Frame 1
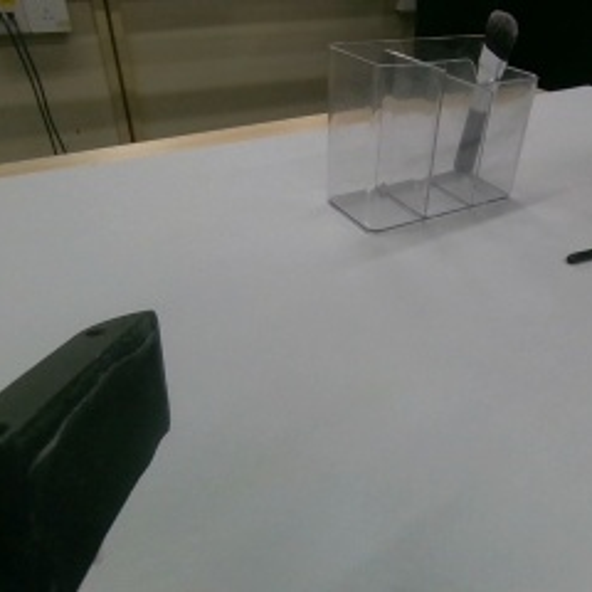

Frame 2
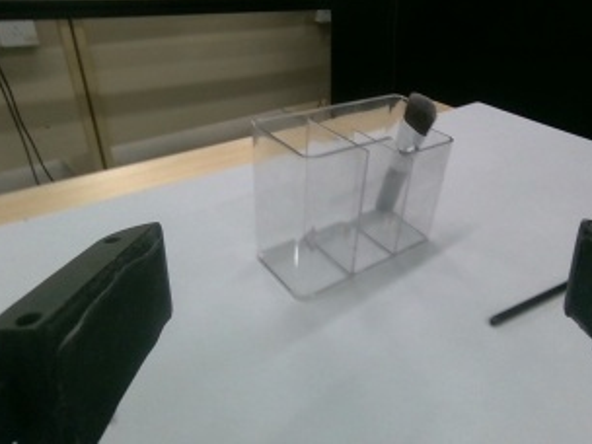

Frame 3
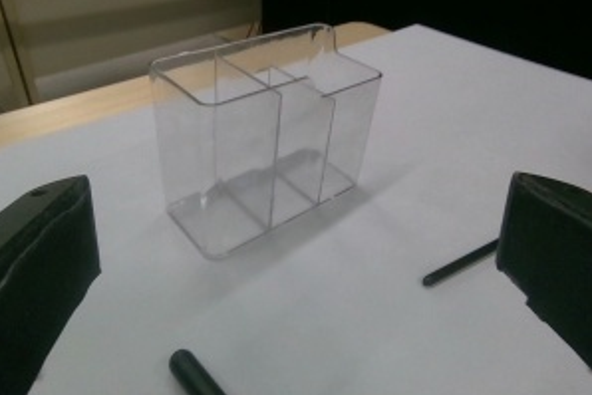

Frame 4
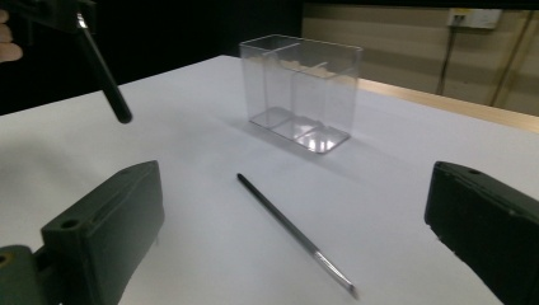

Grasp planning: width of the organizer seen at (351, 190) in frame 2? About 133 mm.
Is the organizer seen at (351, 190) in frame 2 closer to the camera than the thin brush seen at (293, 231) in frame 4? No.
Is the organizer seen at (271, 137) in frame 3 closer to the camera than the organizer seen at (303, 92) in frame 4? Yes.
